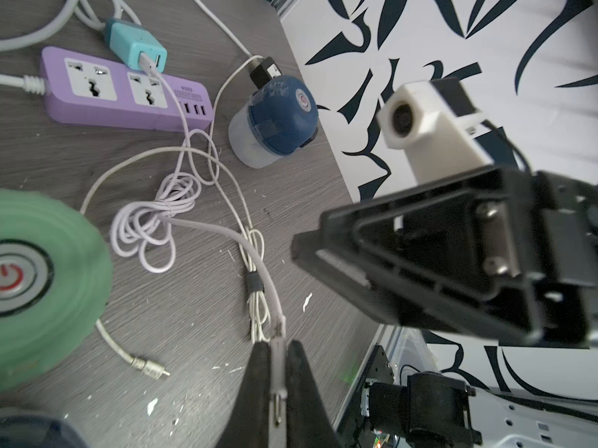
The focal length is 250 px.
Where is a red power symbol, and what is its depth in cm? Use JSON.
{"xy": [3, 268], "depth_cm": 10.0}
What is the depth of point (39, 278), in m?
0.107
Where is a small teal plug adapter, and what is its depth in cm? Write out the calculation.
Pixel: (128, 39)
Edge pixels: (121, 59), (148, 31)
Size in pixels = sqrt((148 - 121)^2 + (59 - 31)^2) = 39 px
Physical size ≈ 3.9 cm
Distance from the camera = focal length * physical size / size in pixels = 250 * 3.9 / 39 = 25.0 cm
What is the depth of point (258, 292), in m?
0.315
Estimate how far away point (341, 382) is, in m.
0.397
